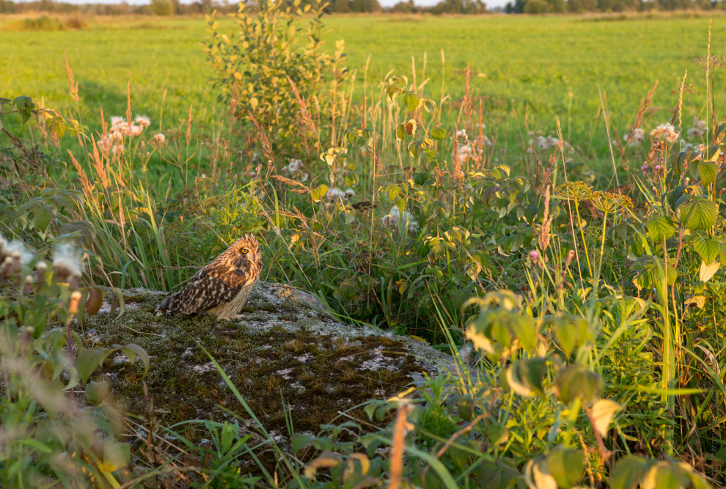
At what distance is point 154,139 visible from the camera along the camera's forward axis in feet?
13.6

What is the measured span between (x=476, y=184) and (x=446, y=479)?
1855 millimetres

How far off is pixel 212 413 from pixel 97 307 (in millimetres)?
608

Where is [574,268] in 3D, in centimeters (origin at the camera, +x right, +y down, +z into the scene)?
(116, 13, 301)

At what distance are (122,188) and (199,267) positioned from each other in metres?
1.25

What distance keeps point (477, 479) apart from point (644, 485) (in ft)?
2.00

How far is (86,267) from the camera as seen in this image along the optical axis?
3137 mm

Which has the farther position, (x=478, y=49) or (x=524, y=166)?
(x=478, y=49)

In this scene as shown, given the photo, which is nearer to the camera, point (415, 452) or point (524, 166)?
point (415, 452)

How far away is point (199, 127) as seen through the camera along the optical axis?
14.7 feet

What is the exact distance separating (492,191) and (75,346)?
1796 millimetres

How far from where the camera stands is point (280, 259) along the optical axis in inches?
130

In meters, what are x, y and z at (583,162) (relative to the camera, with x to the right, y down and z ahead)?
(1.86, -0.69, 4.66)

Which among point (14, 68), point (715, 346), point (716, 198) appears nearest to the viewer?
point (715, 346)

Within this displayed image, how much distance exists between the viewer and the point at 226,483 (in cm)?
152

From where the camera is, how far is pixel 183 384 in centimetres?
203

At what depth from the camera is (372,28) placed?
3759cm

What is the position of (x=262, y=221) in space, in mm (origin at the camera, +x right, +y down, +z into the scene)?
(-628, -143, 3461)

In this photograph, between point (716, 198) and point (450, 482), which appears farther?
point (716, 198)

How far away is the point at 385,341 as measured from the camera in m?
2.40

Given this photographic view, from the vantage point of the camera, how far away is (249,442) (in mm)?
1745

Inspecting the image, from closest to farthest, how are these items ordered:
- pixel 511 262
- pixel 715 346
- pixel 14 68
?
pixel 715 346
pixel 511 262
pixel 14 68

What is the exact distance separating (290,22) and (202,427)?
4.33m
